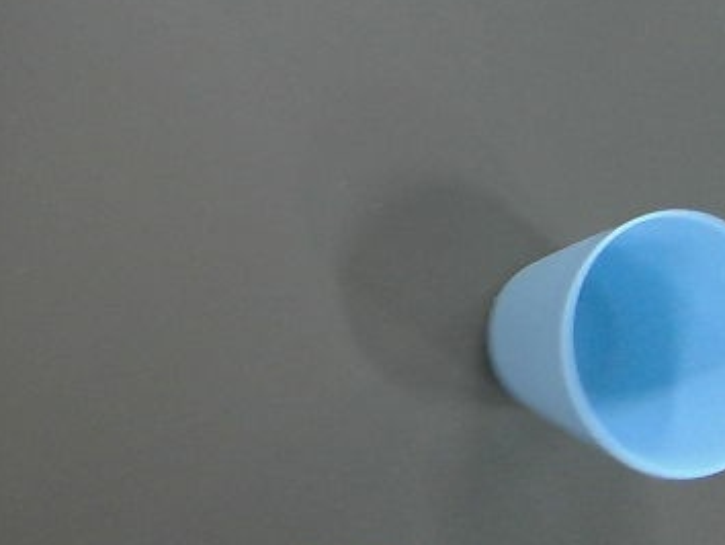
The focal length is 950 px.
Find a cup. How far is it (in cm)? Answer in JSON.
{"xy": [646, 339], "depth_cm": 34.4}
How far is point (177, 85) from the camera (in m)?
0.355
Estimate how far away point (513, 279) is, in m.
0.351
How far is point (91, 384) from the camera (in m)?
0.332
